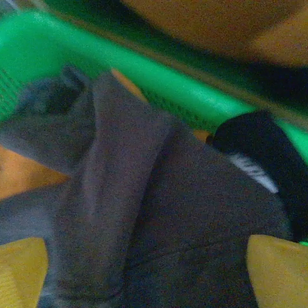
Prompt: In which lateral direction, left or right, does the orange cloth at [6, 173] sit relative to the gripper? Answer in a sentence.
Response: To line up with the orange cloth at [6, 173], the gripper must shift left.

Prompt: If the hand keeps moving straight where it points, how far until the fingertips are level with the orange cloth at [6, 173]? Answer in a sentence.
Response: The axial distance from the jaws to the orange cloth at [6, 173] is 0.082m.

